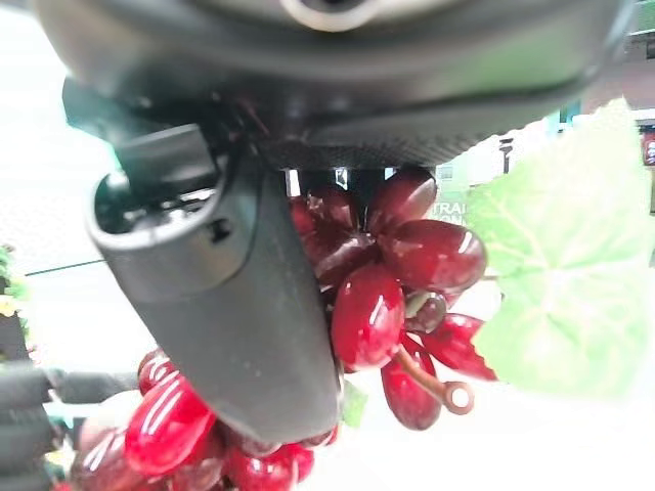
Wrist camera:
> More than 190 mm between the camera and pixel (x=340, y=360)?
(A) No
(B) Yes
A
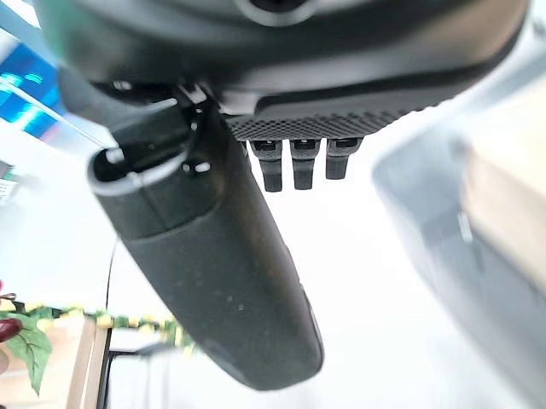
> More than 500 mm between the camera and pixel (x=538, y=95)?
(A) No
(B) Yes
A
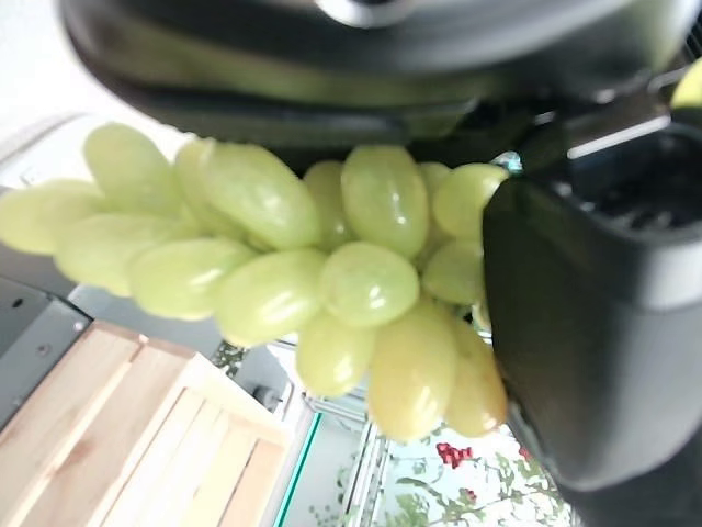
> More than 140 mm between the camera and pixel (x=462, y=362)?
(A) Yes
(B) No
B
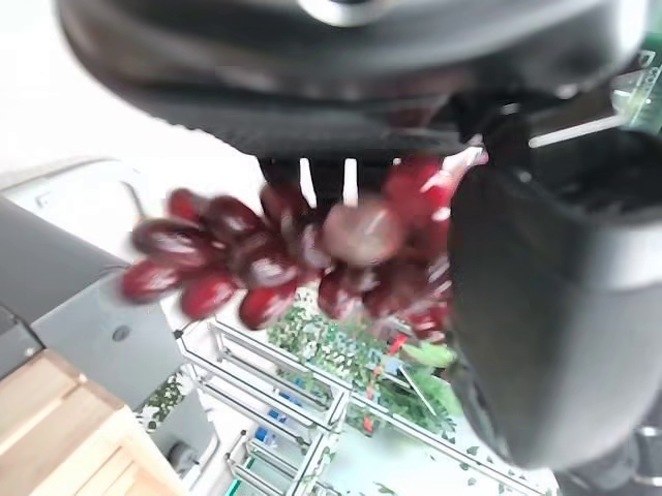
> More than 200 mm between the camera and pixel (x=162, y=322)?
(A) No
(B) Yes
B
